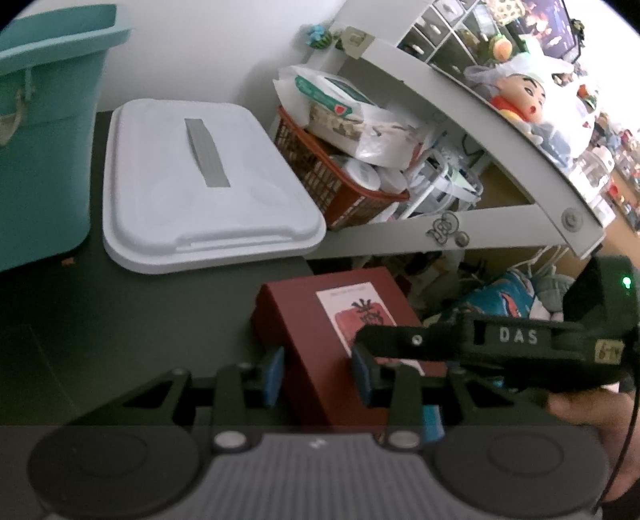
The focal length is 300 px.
Operator: Quick check: how far is the orange basket near column 320, row 179 from the dark red box near column 305, row 320? No need to be exact.
Robot: approx. 236mm
Operator: Quick check: how far is point column 426, row 357 from the dark table near column 121, row 320? No need to be exact.
Robot: approx. 189mm
Operator: Quick check: how far is point column 69, row 326 from point column 319, row 186? No need to be exact.
Robot: approx. 311mm
Operator: Quick check: how far is point column 101, row 127 from the white-lidded container near column 181, row 179? No need to be exact.
Robot: approx. 175mm
Operator: Quick check: how far is point column 280, row 129 from point column 471, row 225? No need to be exact.
Robot: approx. 299mm
Operator: Next: depth of the orange basket near column 320, row 179 minus depth of the white-lidded container near column 181, row 179. No need to be exact.
Robot: approx. 131mm
Operator: Does the gap between the lens and the dark red box near column 305, row 320 exceed 100mm?
Robot: yes
Operator: Of the two, the dark table near column 121, row 320 and point column 319, row 186, which one is farther back?
Robot: point column 319, row 186
